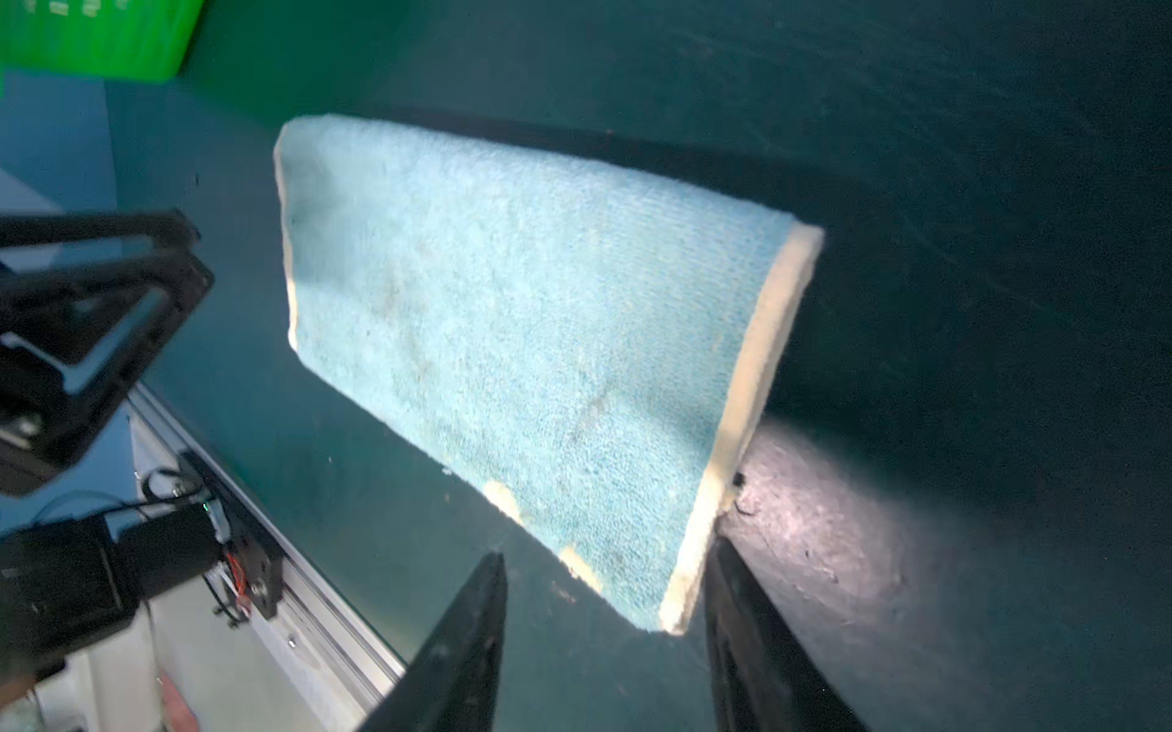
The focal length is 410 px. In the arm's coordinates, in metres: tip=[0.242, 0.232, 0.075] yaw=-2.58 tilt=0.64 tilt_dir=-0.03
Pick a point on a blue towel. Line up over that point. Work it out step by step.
Blue towel: pixel (547, 308)
Going straight down, the gripper lands at: (655, 496)
Offset right in the image ≈ -0.041 m
Offset up in the image ≈ 0.055 m
Image right, in the arm's axes = (cos(yaw), sin(yaw)) = (cos(-2.58), sin(-2.58)) = (-0.846, -0.533)
Image up, in the arm's axes = (-sin(yaw), cos(yaw)) = (0.533, -0.846)
Move = offset right × image right + offset up × image up = -0.041 × (-0.846, -0.533) + 0.055 × (0.533, -0.846) = (0.064, -0.025) m
Goal = tip + move = (0.242, 0.232) + (0.064, -0.025) = (0.306, 0.207) m
Distance to move = √(0.064² + (-0.025)²) = 0.069 m
Lined up to begin with (within 0.02 m)? 0.069 ≥ 0.02, so no
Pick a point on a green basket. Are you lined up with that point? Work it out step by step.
Green basket: pixel (116, 39)
Going straight down, the gripper lands at: (655, 496)
Offset right in the image ≈ -0.377 m
Offset up in the image ≈ 0.215 m
Image right, in the arm's axes = (cos(yaw), sin(yaw)) = (cos(-2.58), sin(-2.58)) = (-0.846, -0.533)
Image up, in the arm's axes = (-sin(yaw), cos(yaw)) = (0.533, -0.846)
Move = offset right × image right + offset up × image up = -0.377 × (-0.846, -0.533) + 0.215 × (0.533, -0.846) = (0.434, 0.019) m
Goal = tip + move = (0.242, 0.232) + (0.434, 0.019) = (0.676, 0.251) m
Distance to move = √(0.434² + 0.019²) = 0.434 m
Lined up (within 0.02 m)? 0.434 ≥ 0.02, so no
